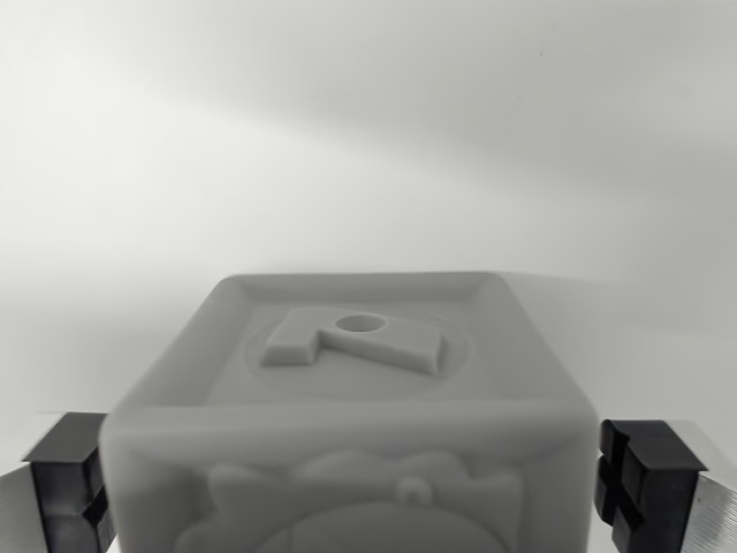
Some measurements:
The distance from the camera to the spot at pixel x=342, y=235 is 10.9 centimetres.
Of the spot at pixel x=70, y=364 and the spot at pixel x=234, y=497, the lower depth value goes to the spot at pixel x=234, y=497.
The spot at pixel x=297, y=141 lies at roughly 10.5 centimetres from the camera.
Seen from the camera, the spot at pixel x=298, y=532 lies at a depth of 7.0 centimetres.
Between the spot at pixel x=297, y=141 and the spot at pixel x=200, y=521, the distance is 6.4 centimetres.
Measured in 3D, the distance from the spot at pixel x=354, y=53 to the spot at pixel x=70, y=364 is 8.2 centimetres.
